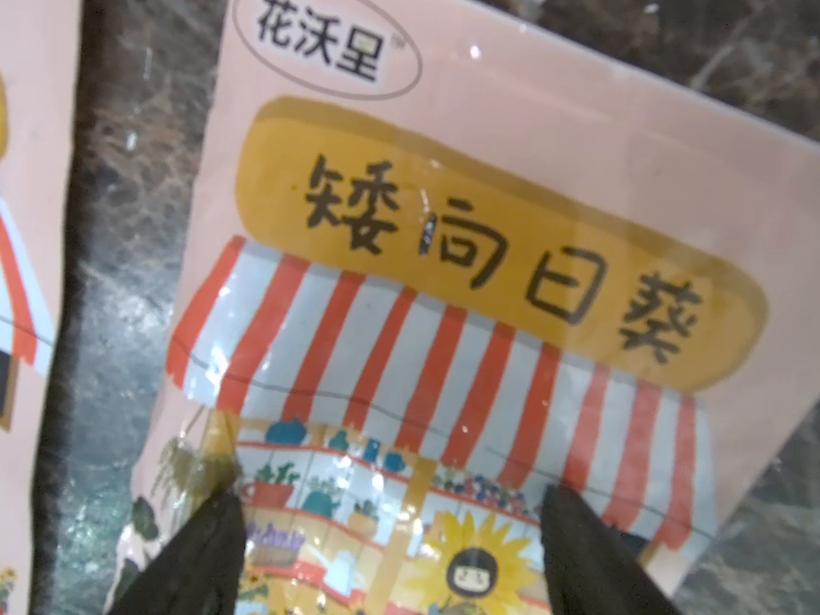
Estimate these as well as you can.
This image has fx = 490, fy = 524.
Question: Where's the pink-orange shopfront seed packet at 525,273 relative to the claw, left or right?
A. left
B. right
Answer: B

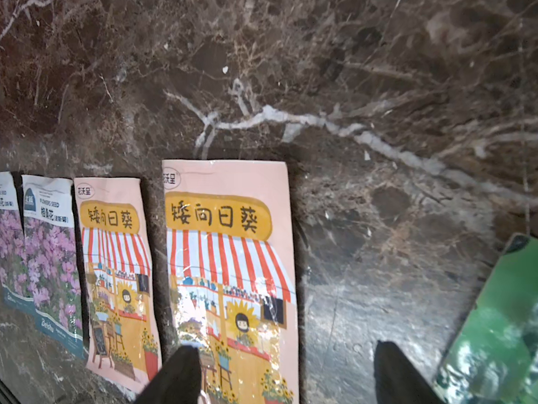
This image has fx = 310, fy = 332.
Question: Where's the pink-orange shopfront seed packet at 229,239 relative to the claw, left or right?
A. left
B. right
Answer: A

